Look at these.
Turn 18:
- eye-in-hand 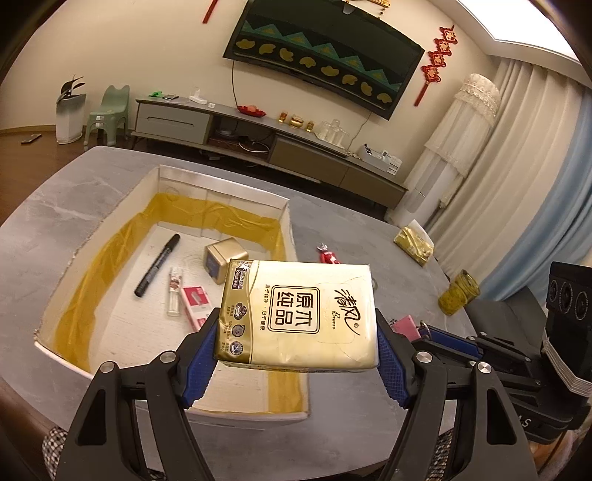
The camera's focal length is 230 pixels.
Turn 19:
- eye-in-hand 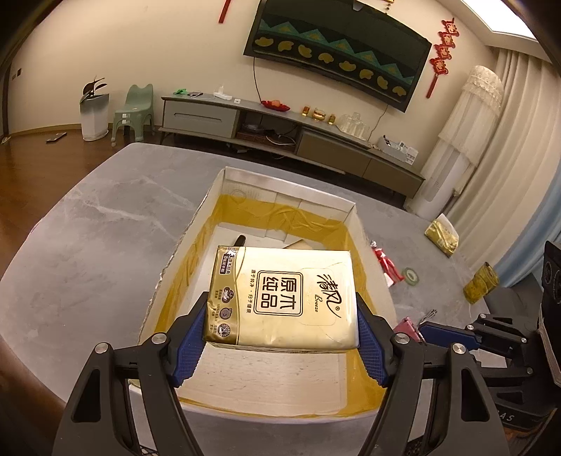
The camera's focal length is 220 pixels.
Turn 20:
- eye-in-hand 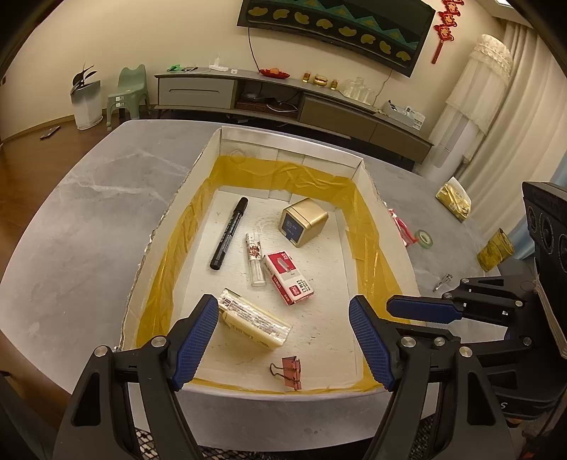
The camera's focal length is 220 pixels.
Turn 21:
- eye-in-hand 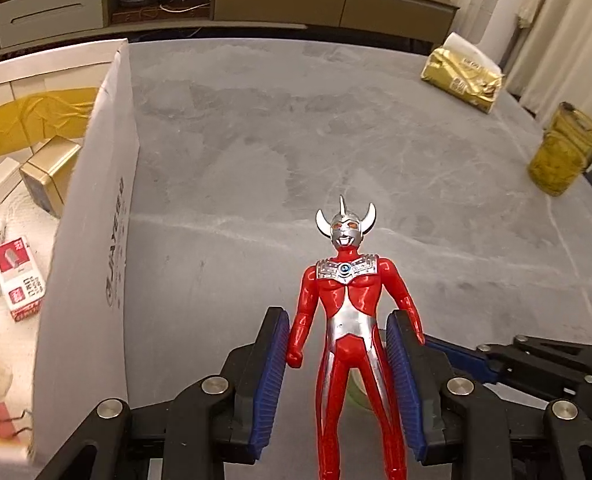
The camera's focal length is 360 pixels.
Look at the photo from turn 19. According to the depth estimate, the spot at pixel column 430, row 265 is 50.3 cm from the camera.
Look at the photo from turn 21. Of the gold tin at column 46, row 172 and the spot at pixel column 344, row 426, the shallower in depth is the spot at pixel column 344, row 426.
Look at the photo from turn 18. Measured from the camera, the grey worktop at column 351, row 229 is 63.6 cm away.
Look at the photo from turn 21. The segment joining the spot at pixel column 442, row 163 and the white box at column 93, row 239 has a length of 36.9 cm.
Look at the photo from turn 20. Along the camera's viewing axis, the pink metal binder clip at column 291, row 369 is 18.9 cm out.
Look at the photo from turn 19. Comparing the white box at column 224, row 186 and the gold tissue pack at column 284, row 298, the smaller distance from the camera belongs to the gold tissue pack.
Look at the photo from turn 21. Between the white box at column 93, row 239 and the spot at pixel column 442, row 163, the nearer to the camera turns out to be the white box at column 93, row 239.
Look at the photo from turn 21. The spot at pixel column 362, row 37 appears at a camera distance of 153.4 cm.
